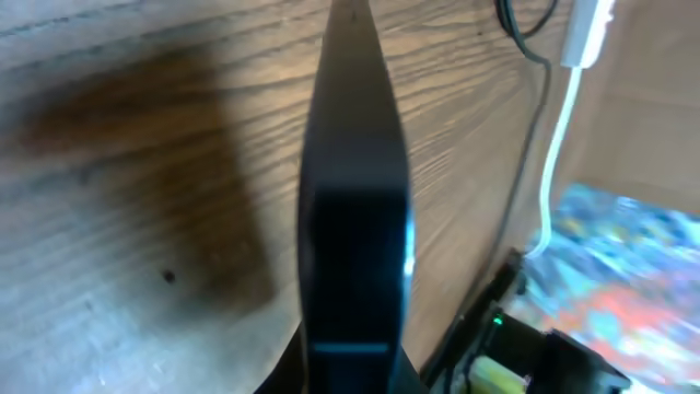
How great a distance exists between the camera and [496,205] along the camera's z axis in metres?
0.410

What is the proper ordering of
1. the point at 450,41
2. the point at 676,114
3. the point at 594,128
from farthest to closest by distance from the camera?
1. the point at 594,128
2. the point at 676,114
3. the point at 450,41

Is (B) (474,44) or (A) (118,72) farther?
(B) (474,44)

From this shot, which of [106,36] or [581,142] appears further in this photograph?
[581,142]

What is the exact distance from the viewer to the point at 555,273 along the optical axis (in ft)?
3.308

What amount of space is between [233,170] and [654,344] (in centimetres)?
119.0

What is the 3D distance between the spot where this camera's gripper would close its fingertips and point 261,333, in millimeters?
97

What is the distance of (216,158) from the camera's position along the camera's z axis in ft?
0.413

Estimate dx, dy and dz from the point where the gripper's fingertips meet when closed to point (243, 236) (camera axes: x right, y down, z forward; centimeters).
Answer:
(-4.4, -1.7, 5.2)

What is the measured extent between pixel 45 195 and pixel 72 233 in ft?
0.044

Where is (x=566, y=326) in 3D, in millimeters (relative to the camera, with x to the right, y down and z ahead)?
(640, 385, 1048)

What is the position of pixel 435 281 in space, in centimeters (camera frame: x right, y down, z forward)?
(8.2, 8.1, 34.1)

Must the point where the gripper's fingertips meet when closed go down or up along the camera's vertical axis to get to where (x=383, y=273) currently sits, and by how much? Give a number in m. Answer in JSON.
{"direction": "up", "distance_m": 0.024}

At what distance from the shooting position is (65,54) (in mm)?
86

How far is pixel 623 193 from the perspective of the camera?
80.4 centimetres

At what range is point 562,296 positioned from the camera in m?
1.021

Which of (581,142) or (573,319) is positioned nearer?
(581,142)

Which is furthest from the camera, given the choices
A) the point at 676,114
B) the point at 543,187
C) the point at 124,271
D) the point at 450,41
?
the point at 676,114

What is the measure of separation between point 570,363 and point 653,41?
63.6cm

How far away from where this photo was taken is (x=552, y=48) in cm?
37.6

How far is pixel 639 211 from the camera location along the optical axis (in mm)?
801

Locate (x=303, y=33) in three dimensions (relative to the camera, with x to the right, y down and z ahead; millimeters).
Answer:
(-18, -63, 136)

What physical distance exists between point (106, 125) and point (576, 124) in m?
0.713

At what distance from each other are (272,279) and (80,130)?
10.0 centimetres

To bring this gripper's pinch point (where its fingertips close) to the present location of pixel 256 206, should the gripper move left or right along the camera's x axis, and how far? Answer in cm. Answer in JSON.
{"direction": "left", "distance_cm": 3.8}

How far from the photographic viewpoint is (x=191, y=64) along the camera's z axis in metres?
0.109

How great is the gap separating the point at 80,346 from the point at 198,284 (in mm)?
40
